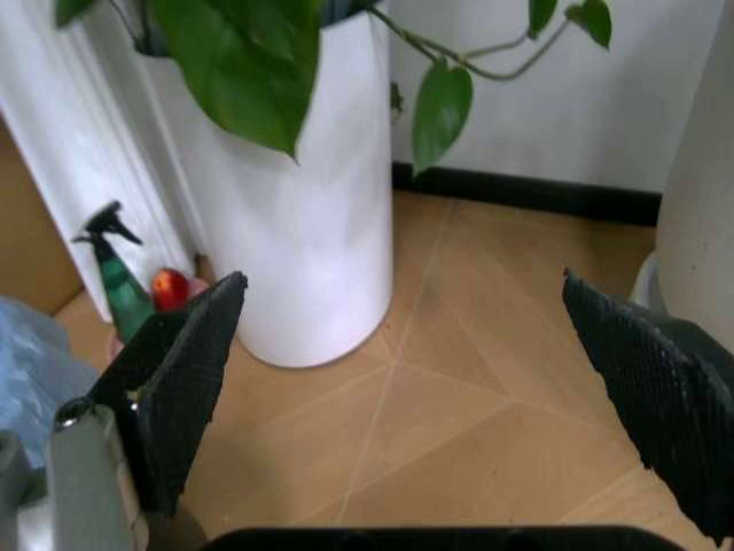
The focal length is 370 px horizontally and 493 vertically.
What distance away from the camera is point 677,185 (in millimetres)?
453

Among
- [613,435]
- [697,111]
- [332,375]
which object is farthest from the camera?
[332,375]

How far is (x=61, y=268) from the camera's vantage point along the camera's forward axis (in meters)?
0.851

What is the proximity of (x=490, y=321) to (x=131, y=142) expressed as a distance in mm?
728

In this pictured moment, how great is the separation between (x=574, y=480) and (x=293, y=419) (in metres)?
0.431

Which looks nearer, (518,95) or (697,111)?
(697,111)

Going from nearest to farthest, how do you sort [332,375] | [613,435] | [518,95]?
[613,435] → [332,375] → [518,95]

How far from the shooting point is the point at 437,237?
2.883 ft

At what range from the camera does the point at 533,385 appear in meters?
0.604

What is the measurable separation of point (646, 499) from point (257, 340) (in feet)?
2.027

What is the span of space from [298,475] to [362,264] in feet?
0.895

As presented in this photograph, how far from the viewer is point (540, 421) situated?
1.852 feet

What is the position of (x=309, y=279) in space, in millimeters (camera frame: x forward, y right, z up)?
(586, -85, -4)

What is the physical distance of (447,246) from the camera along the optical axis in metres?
0.854

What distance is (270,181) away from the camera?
1.630 ft

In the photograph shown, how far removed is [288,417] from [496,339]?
387mm

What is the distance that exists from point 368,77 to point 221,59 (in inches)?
8.58

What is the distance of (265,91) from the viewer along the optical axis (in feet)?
1.182

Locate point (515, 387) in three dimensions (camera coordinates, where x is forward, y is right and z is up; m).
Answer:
(0.607, 0.255, -0.139)

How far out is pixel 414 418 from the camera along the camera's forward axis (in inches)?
23.39

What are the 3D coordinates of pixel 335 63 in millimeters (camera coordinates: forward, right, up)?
(457, -34, 199)

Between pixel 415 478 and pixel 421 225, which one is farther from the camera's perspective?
pixel 421 225

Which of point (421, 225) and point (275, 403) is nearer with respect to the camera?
point (275, 403)
